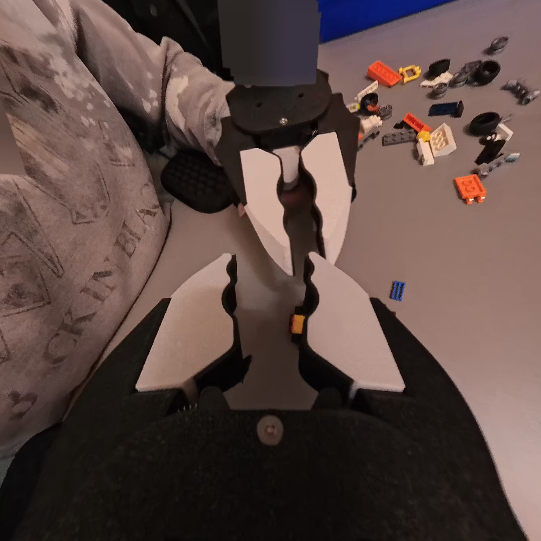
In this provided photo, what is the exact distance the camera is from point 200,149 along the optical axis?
0.34m

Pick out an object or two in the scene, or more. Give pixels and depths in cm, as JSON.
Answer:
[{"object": "blue tile", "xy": [397, 290], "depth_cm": 18.9}]

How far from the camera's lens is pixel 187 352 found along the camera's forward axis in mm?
70

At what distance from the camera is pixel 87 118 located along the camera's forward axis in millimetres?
246

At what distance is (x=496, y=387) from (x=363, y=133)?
27.9 cm

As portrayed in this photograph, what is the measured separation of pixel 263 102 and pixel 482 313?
218mm

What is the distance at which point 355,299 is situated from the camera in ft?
0.30

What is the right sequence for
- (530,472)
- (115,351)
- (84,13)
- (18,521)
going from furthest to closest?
(84,13) → (18,521) → (530,472) → (115,351)

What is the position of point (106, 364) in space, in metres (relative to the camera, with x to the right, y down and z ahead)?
(-0.048, 0.028, 0.067)

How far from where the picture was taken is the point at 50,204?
0.689ft

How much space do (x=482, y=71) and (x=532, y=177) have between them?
143 millimetres

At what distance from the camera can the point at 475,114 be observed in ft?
0.78

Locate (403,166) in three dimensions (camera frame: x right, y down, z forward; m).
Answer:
(0.141, -0.110, 0.241)

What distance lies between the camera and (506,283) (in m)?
0.17

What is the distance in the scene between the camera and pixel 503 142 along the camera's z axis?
0.687 feet

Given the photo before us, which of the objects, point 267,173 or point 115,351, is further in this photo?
point 267,173

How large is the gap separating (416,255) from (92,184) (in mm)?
330

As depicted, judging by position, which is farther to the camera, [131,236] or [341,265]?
[131,236]
